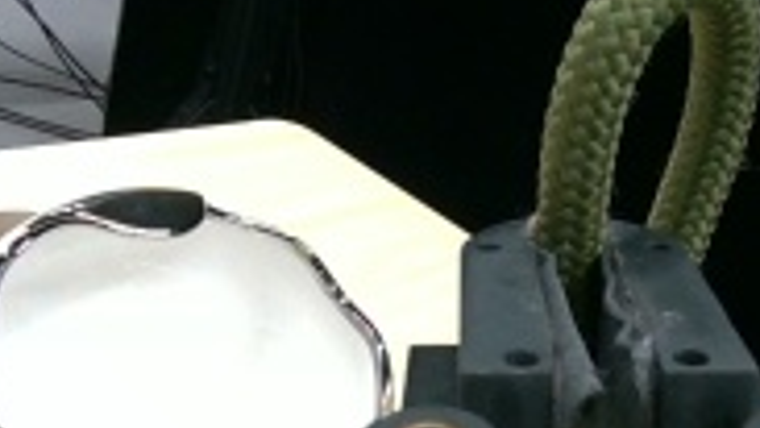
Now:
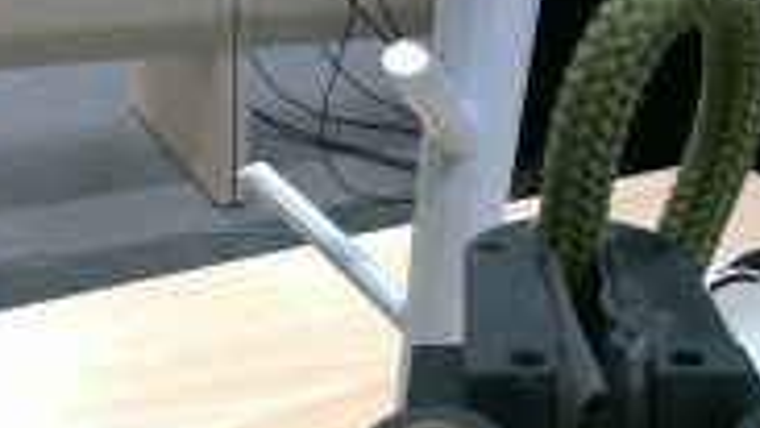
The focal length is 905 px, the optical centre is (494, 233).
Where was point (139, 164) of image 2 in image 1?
out of view
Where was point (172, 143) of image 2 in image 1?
out of view
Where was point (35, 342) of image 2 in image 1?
out of view
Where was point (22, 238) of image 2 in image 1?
out of view
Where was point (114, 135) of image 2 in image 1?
out of view
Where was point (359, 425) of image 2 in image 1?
out of view
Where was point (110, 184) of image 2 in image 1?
out of view
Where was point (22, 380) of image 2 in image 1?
out of view
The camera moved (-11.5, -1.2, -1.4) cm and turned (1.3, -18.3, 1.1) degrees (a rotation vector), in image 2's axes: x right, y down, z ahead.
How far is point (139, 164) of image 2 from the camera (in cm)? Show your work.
Same point in image 1: out of view, so can't triangulate
Estimated depth ≈ 195.0 cm
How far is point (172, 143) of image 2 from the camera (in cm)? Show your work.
Same point in image 1: out of view, so can't triangulate
Estimated depth ≈ 199.3 cm
